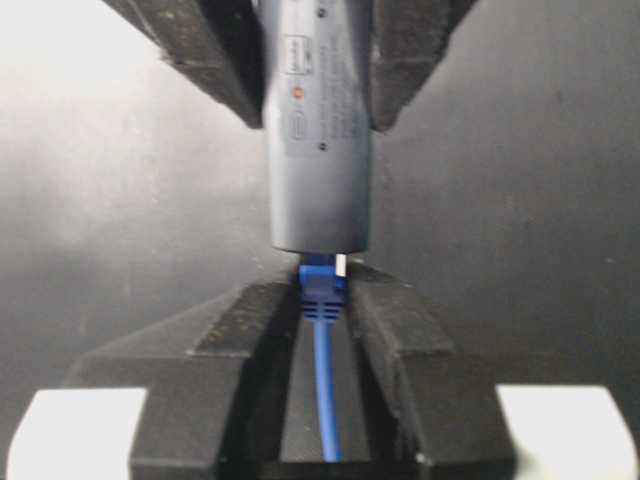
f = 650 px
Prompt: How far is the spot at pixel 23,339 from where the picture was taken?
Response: around 23.2 centimeters

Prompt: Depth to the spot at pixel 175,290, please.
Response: around 23.1 centimeters

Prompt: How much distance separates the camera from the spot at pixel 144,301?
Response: around 23.1 centimeters

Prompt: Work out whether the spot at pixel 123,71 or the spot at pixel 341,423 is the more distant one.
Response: the spot at pixel 123,71

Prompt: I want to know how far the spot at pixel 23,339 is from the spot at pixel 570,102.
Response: around 21.4 centimeters

